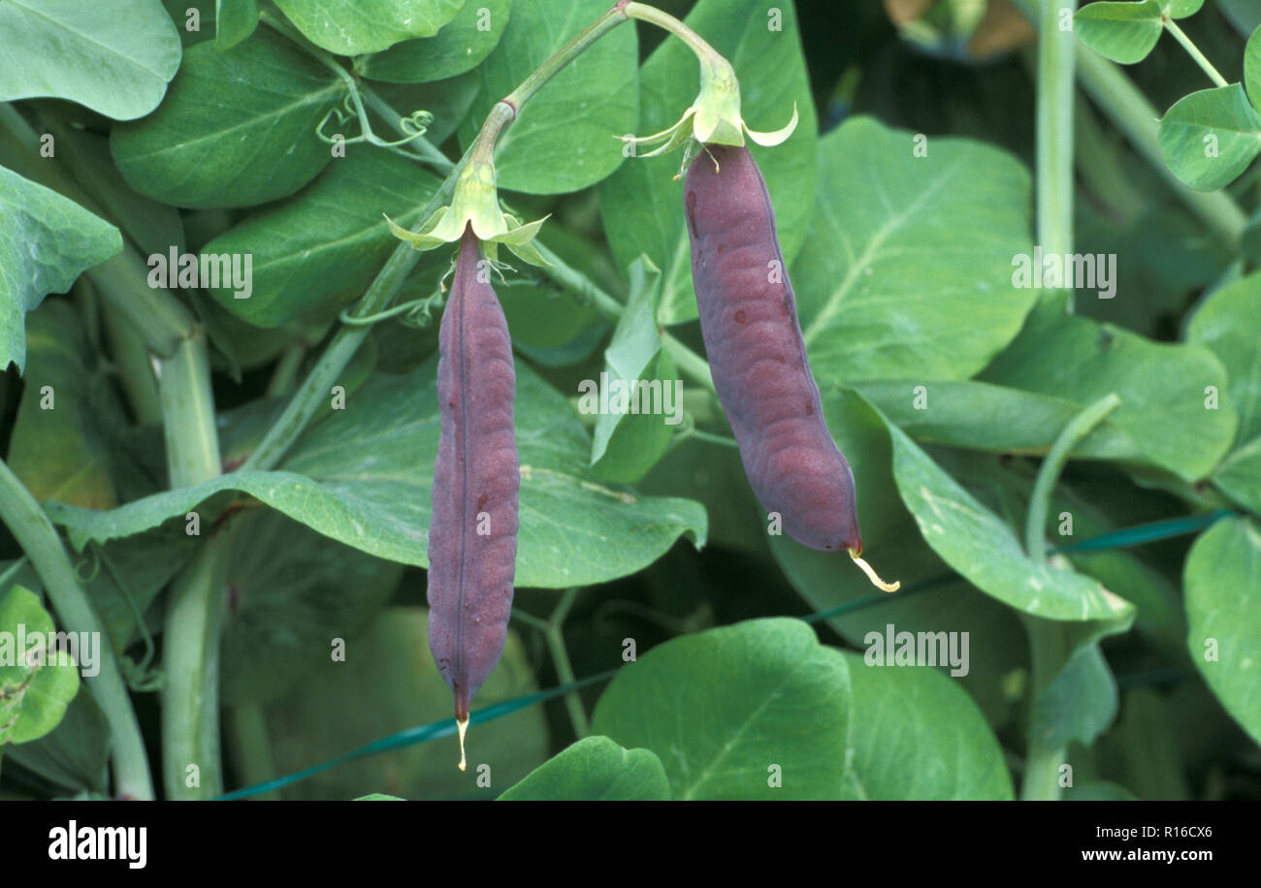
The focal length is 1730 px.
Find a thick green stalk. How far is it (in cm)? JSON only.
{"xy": [192, 586], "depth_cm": 30.0}
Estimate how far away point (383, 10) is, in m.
0.274
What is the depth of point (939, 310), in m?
0.336
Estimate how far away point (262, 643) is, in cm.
34.3
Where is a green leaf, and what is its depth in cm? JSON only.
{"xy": [394, 491], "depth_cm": 29.1}
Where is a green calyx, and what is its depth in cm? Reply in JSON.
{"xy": [714, 114], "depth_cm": 24.0}
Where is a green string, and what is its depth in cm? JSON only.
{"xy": [823, 615], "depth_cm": 31.6}
